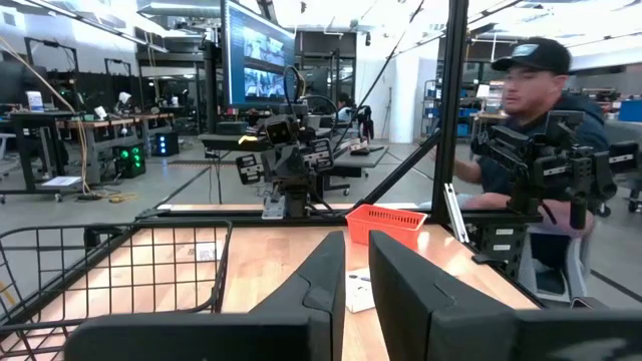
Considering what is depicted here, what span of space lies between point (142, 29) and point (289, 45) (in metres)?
3.947

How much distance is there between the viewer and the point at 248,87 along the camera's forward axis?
4.551 feet

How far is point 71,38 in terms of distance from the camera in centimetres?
414.8

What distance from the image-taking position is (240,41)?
51.09 inches

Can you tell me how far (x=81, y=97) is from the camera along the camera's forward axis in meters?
3.706

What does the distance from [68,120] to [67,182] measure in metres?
0.682

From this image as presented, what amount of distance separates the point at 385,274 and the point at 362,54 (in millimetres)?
5053

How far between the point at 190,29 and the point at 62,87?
182.5 centimetres

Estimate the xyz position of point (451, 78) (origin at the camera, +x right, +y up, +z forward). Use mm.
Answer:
(283, 234, 715)

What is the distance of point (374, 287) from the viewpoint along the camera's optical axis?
9.6cm

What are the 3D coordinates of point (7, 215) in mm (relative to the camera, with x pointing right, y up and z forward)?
(-2893, -282, 2943)

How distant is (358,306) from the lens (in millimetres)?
463

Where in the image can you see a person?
[534,93]

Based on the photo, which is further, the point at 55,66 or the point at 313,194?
the point at 55,66

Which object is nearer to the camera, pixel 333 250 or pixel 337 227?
pixel 333 250

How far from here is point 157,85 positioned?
4646mm

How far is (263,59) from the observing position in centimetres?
147.4

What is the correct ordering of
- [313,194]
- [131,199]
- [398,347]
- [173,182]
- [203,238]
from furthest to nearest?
[173,182] → [131,199] → [313,194] → [203,238] → [398,347]
